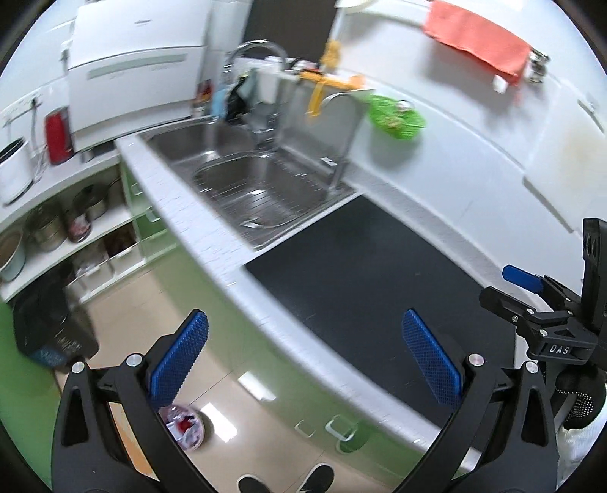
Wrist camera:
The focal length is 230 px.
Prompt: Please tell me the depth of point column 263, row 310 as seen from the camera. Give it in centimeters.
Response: 34.2 cm

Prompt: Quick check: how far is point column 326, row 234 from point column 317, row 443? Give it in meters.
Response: 0.903 m

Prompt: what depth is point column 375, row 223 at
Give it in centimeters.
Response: 58.1 cm

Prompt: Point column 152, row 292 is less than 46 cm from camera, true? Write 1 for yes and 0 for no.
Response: 0

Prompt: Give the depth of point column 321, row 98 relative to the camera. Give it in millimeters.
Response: 477 mm

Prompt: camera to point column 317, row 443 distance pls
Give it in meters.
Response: 0.730 m

